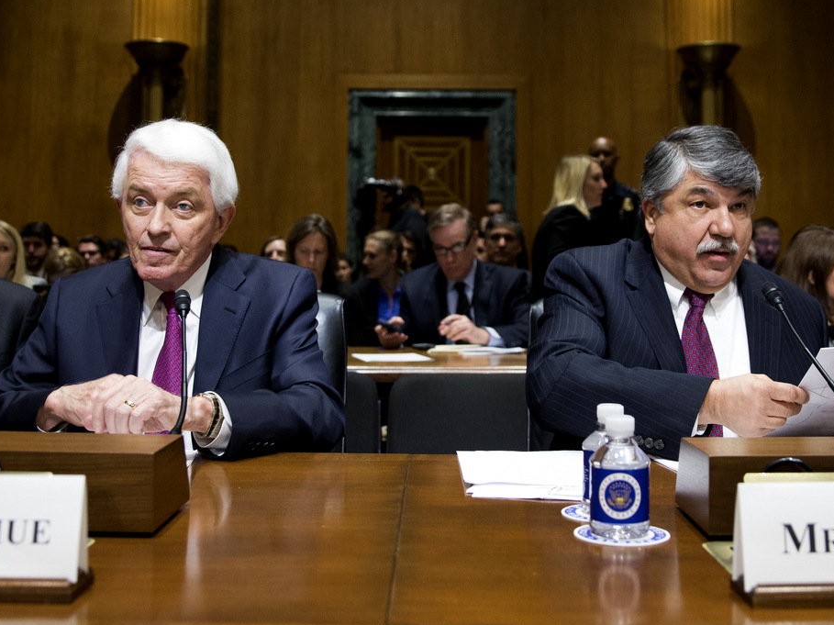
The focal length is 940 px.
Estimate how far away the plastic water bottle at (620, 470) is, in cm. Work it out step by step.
Edge pixels: (620, 414), (619, 540)
Real span across the line of sight: about 13.7 cm
Span in the image = sqrt((620 - 619)^2 + (540 - 414)^2) = 126 px
Depth = focal length * real span / span in the image = 940 * 13.7 / 126 = 102.2 cm
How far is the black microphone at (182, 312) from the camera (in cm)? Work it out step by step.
Edge pixels: (183, 289), (180, 432)
Real span across the line of sight: about 21.8 cm
Span in the image = sqrt((183 - 180)^2 + (432 - 289)^2) = 143 px
Depth = focal length * real span / span in the image = 940 * 21.8 / 143 = 143.3 cm
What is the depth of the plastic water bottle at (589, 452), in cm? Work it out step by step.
Edge pixels: (619, 404), (581, 509)
Real span across the line of sight: about 13.3 cm
Span in the image = sqrt((619 - 581)^2 + (509 - 404)^2) = 112 px
Depth = focal length * real span / span in the image = 940 * 13.3 / 112 = 111.6 cm
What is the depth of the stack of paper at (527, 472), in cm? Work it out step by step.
Edge pixels: (462, 475), (583, 475)
Real span across the line of sight: about 17.5 cm
Span in the image = 583 - 462 = 121 px
Depth = focal length * real span / span in the image = 940 * 17.5 / 121 = 136.0 cm
